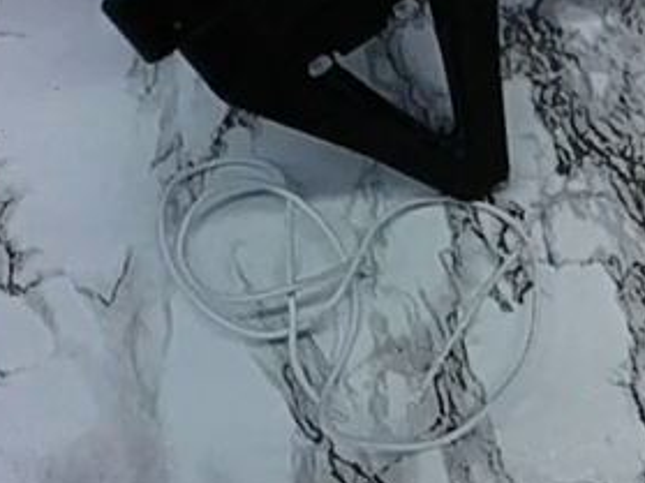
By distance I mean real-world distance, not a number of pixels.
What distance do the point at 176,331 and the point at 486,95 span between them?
3.83 inches

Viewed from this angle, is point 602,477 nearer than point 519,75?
Yes

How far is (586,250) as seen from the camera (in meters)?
0.199

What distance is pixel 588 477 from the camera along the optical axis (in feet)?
0.582

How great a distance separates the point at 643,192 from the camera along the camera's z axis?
0.665ft

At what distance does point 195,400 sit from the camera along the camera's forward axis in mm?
195

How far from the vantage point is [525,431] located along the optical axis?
18.3cm

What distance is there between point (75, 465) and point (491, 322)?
4.38 inches

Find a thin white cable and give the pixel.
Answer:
(345, 317)

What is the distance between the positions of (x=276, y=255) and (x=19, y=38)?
120mm

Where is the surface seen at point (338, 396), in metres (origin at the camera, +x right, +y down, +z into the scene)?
(0.004, 0.038, 0.192)

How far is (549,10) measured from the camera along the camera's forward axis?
228 mm

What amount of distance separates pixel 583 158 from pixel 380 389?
0.274 ft

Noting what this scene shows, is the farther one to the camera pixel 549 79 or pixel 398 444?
pixel 549 79

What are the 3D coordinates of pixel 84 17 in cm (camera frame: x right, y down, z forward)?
(-7.9, -7.2, 24.7)

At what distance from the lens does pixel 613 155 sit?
0.682ft

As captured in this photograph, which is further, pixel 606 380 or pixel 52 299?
pixel 52 299

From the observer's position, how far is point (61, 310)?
20.8 centimetres
